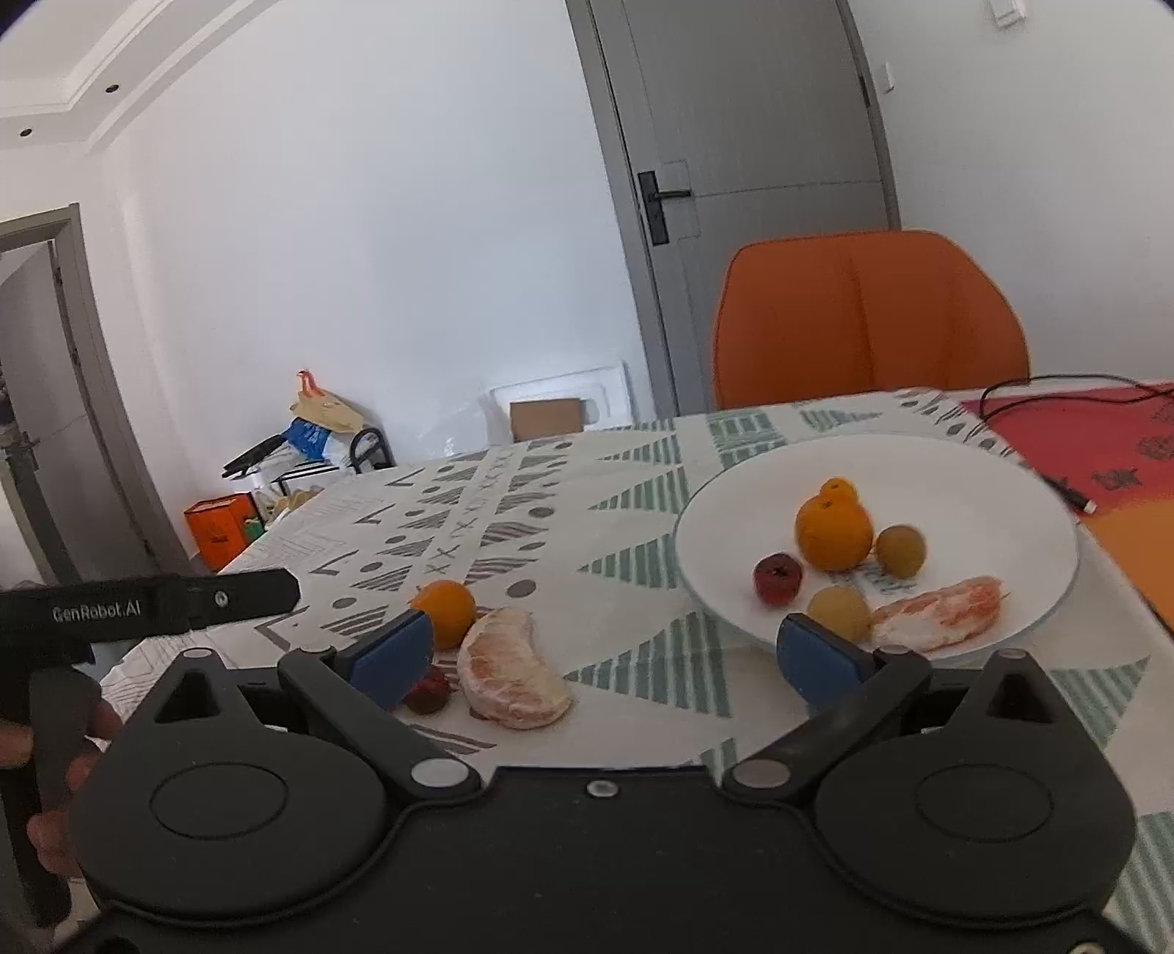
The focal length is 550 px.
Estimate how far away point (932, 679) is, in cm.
7.7
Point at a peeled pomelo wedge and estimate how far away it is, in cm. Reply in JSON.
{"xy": [940, 613], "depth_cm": 18.5}
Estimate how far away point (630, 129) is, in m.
1.39
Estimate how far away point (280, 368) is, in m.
1.86
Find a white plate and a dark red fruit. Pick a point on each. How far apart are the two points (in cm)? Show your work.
White plate: at (966, 514), depth ~ 25.5 cm
Dark red fruit: at (778, 578), depth ~ 23.9 cm
Difference across the image ~ 12.4 cm
Depth difference = 25.5 - 23.9 = 1.6 cm
Distance = sqrt(difference across the image**2 + depth difference**2) = sqrt(12.4**2 + 1.6**2) = 12.5 cm
